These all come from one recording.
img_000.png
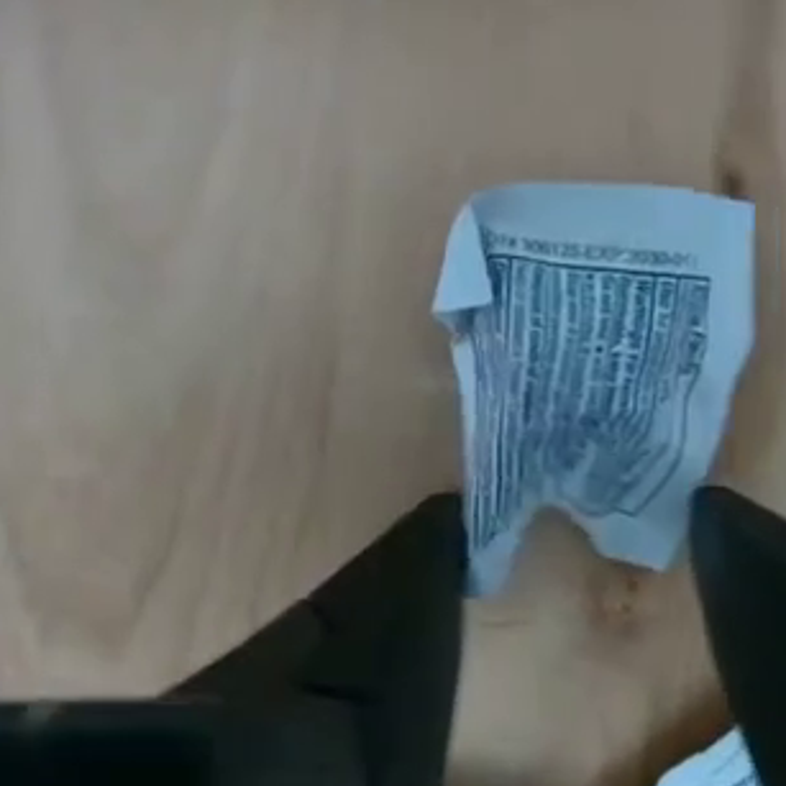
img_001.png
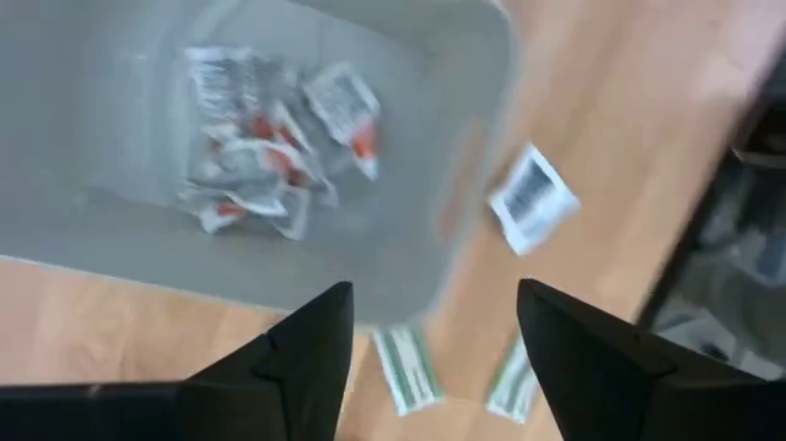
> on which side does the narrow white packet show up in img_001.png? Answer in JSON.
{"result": "right"}
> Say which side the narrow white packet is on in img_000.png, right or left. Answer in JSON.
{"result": "right"}
